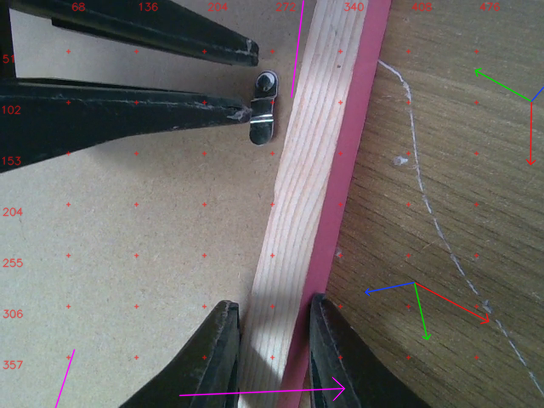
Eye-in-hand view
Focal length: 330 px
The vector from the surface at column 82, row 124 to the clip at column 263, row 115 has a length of 5.4 cm.
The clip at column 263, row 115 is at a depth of 10.7 cm.
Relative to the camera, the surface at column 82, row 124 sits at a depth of 7.0 cm.
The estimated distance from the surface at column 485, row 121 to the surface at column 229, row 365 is 8.3 cm.
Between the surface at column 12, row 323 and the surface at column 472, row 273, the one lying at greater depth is the surface at column 12, row 323.
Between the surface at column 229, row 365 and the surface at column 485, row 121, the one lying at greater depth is the surface at column 485, row 121.
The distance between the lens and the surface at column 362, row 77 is 8.8 cm.
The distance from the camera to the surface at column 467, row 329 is 8.2 cm.
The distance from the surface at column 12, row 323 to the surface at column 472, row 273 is 20.8 cm.
